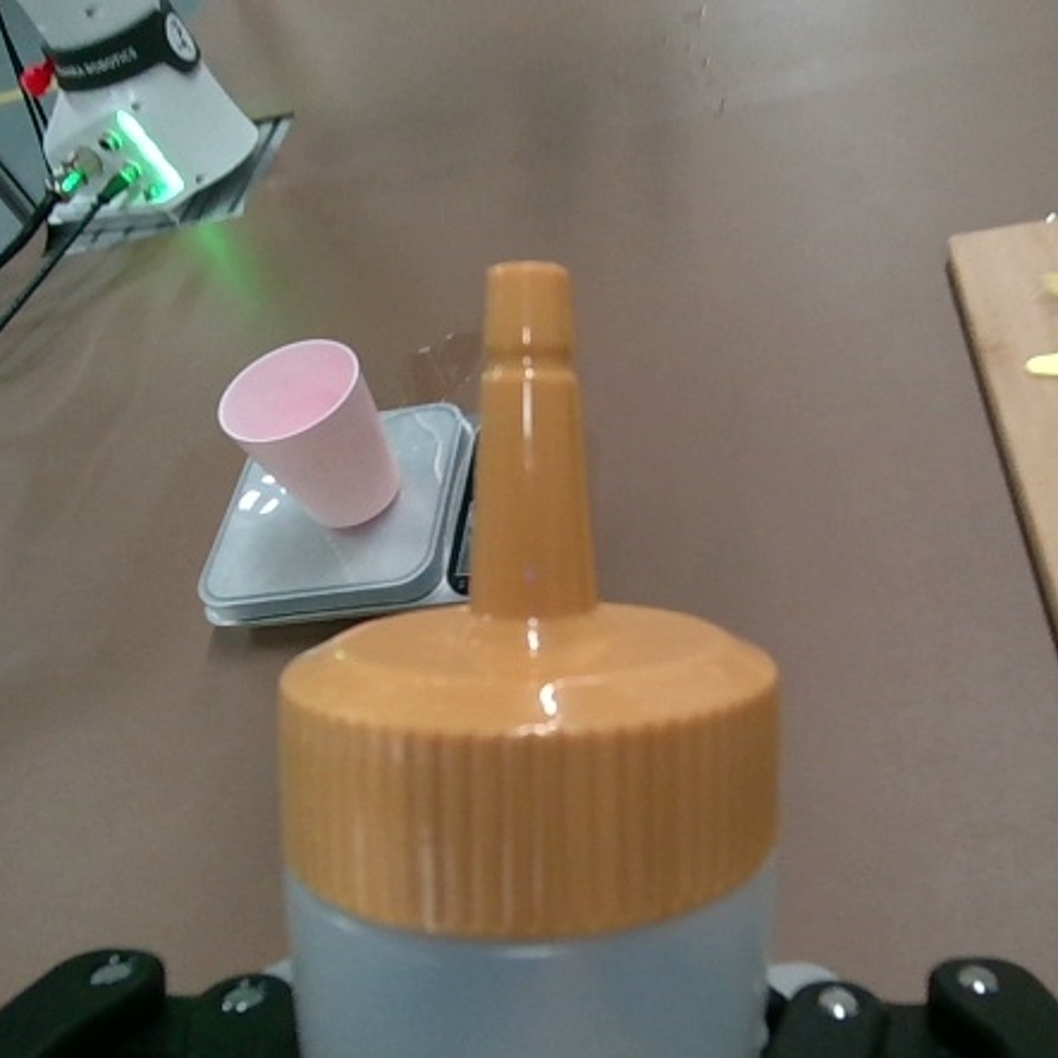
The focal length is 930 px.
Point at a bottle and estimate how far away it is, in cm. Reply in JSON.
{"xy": [526, 774], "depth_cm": 7.5}
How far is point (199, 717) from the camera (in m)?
0.52
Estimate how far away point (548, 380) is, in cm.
9.3
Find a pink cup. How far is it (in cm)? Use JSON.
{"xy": [299, 407], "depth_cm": 50.0}
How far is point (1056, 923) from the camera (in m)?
0.36
